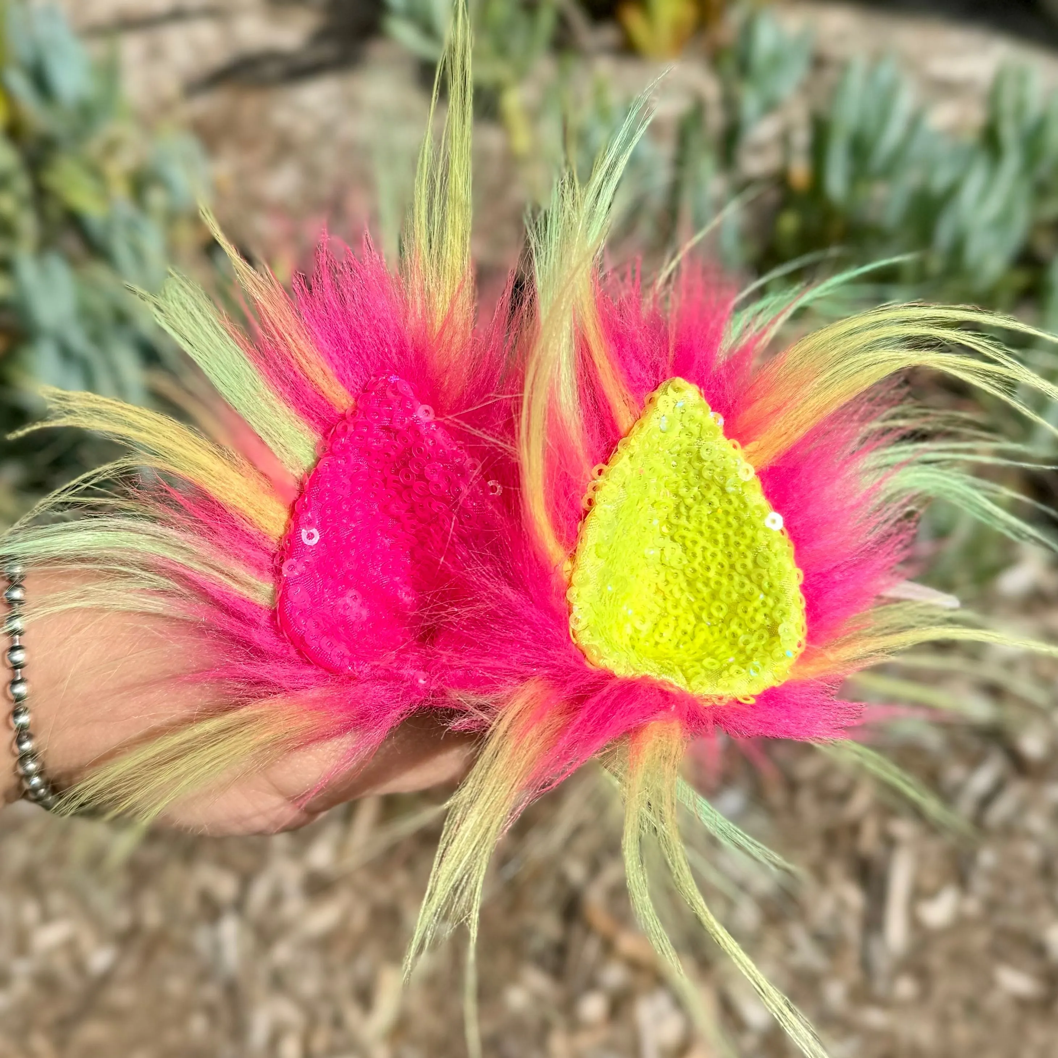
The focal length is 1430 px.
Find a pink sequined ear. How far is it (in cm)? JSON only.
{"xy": [375, 532], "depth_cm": 32.6}
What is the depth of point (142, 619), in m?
0.340
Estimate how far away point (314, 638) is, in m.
0.320
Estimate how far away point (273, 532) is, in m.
0.329
